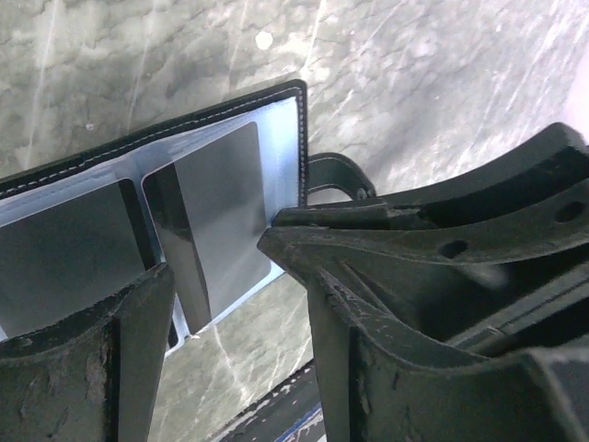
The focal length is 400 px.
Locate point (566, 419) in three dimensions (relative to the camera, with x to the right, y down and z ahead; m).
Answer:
(0.021, 0.016, 0.033)

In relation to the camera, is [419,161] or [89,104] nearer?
[89,104]

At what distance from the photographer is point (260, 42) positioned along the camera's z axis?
0.156 m

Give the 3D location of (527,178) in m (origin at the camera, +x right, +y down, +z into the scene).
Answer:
(0.082, -0.015, 0.148)

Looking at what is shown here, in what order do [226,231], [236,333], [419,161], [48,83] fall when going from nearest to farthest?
[48,83]
[226,231]
[236,333]
[419,161]

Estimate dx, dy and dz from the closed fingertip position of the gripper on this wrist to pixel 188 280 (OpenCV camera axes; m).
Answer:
(-0.025, 0.007, 0.018)

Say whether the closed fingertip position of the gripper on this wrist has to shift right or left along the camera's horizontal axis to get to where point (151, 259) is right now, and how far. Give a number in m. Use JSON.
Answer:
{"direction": "left", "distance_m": 0.034}

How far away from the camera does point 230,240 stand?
17.6 centimetres

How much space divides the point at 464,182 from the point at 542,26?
283mm

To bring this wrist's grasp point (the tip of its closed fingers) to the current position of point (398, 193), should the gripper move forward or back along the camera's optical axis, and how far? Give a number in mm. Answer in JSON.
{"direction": "forward", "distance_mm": 29}

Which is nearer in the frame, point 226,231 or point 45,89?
point 45,89

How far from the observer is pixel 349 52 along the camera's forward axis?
0.196 metres

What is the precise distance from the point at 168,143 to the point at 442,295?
0.113 m

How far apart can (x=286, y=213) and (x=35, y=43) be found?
118 millimetres

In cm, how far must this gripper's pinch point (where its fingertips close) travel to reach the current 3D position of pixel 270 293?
8.5

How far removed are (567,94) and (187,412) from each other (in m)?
0.538

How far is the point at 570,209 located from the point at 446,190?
0.048 m

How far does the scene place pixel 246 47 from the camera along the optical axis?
15.2 cm

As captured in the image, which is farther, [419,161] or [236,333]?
[419,161]

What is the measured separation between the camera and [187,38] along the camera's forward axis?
0.438 ft

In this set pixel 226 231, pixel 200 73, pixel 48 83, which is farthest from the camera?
pixel 226 231

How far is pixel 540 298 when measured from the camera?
12.7cm

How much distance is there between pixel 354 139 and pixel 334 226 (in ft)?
0.232

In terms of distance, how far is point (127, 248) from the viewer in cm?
13.8

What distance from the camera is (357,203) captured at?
0.177 meters

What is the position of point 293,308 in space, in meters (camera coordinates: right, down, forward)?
(-0.001, 0.055, 0.253)

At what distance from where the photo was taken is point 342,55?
0.193 metres
